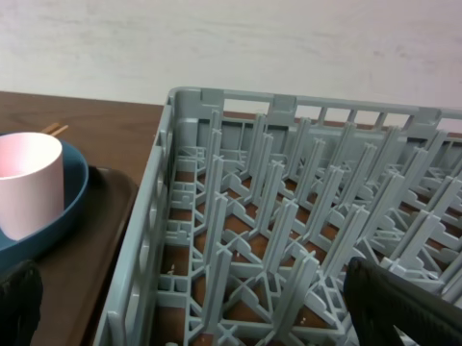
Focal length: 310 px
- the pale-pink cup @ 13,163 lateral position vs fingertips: 16.6 cm left
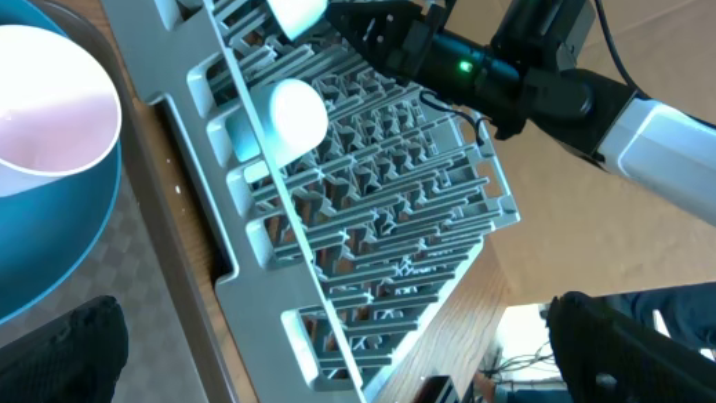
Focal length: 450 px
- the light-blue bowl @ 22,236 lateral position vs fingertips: 17.9 cm left
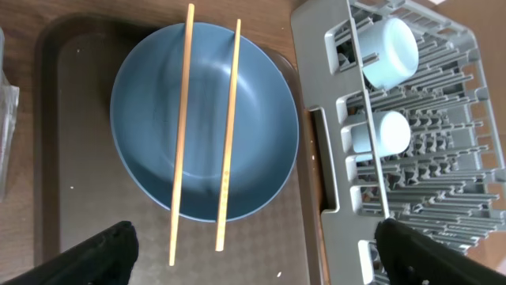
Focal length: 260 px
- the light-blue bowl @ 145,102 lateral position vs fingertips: 11.0 cm left
